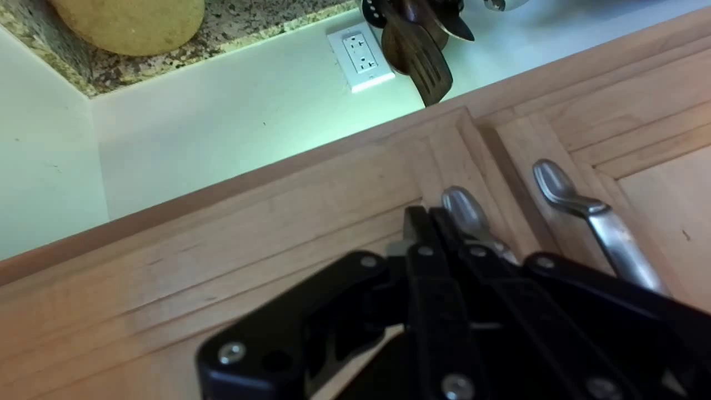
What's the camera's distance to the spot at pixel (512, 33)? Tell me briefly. 66.8 centimeters or so.
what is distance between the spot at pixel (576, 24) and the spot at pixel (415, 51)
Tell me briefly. About 31.1 centimeters.
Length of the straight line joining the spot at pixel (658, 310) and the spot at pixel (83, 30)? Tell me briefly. Around 67.6 centimeters.
